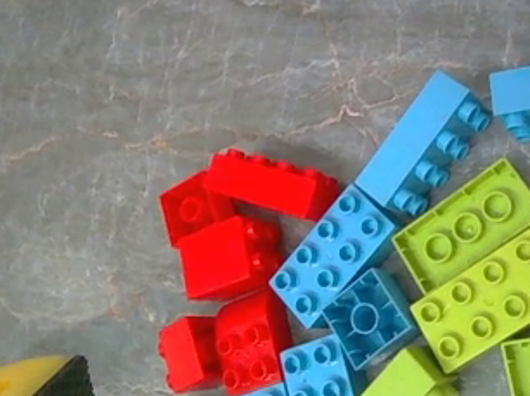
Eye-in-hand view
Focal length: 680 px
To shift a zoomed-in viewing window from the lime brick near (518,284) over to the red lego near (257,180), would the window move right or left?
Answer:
left
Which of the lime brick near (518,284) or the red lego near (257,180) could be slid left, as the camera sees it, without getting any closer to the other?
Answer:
the red lego
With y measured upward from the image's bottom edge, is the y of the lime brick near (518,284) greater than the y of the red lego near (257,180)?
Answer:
no
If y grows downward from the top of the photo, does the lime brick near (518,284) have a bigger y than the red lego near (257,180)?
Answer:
yes
